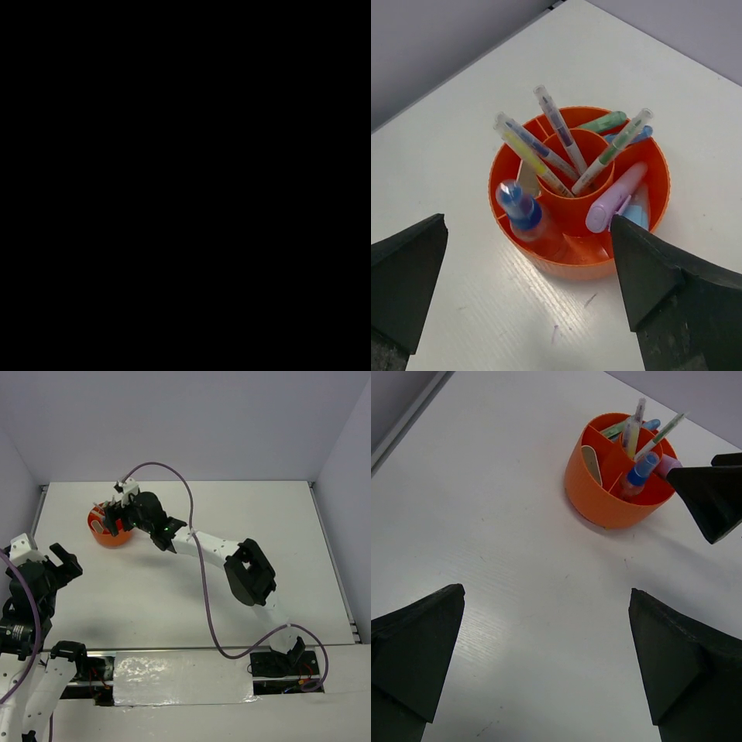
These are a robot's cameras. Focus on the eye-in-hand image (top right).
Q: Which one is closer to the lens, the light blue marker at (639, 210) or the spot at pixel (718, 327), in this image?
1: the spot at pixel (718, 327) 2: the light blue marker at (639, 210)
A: 1
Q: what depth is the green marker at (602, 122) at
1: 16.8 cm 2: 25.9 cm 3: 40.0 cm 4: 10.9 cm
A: 2
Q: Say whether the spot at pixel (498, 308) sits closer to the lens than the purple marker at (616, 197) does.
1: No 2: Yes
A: 1
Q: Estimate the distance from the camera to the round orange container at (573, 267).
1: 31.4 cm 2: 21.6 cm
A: 2
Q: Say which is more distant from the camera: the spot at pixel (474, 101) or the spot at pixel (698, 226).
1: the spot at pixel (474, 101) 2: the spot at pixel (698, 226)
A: 1
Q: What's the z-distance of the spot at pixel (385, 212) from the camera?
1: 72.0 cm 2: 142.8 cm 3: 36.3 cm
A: 3
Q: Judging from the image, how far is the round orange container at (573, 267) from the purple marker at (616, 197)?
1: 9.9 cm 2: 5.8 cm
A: 2
